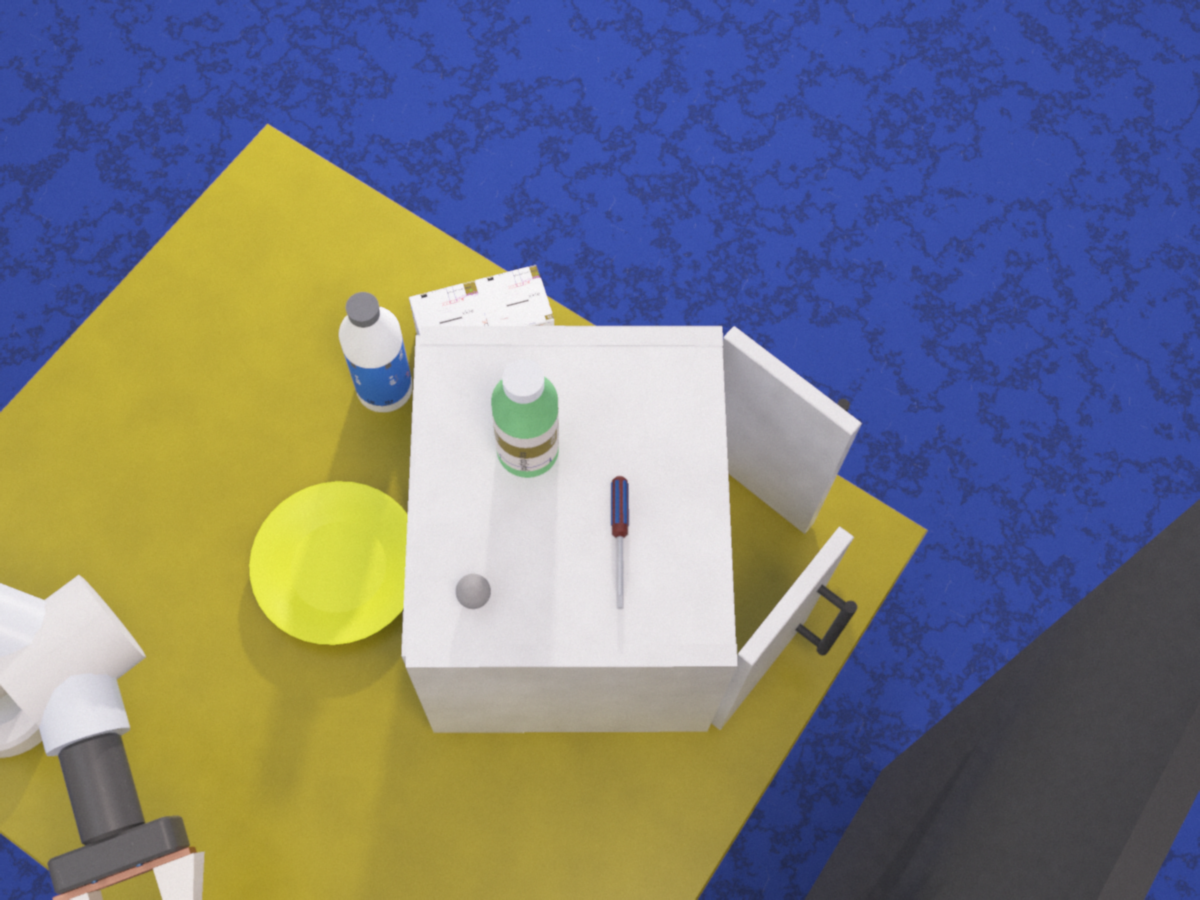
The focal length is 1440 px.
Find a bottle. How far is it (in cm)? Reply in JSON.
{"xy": [375, 354], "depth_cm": 133.7}
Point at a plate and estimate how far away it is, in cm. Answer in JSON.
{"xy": [332, 563], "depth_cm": 138.5}
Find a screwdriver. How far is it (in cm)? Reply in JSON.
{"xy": [619, 530], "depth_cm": 112.7}
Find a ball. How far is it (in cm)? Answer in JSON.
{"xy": [473, 591], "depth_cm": 109.2}
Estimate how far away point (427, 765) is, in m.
1.318
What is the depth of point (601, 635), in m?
1.109
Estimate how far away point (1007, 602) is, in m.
2.332
